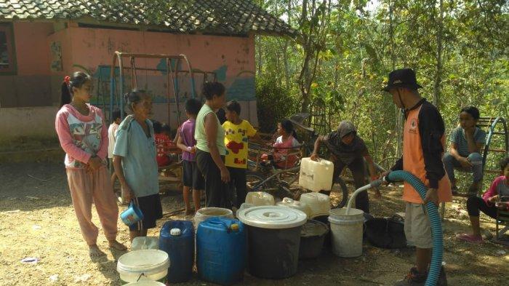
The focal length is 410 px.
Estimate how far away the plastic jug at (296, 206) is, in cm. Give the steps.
Edges: (276, 202), (310, 217)
Physical size ~ 41.9 cm
Size in the image = sqrt((310 - 276)**2 + (217 - 202)**2) = 37 px
Distance = focal length * physical size / size in the image = 410 * 41.9 / 37 = 464.3 cm
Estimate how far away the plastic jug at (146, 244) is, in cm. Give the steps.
Edges: (131, 243), (159, 242)
Physical size ~ 25.1 cm
Size in the image = sqrt((159 - 131)**2 + (243 - 242)**2) = 28 px
Distance = focal length * physical size / size in the image = 410 * 25.1 / 28 = 367.5 cm
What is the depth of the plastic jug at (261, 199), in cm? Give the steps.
Edges: (245, 200), (274, 198)
Physical size ~ 35.1 cm
Size in the image = sqrt((274 - 245)**2 + (200 - 198)**2) = 29 px
Distance = focal length * physical size / size in the image = 410 * 35.1 / 29 = 496.2 cm
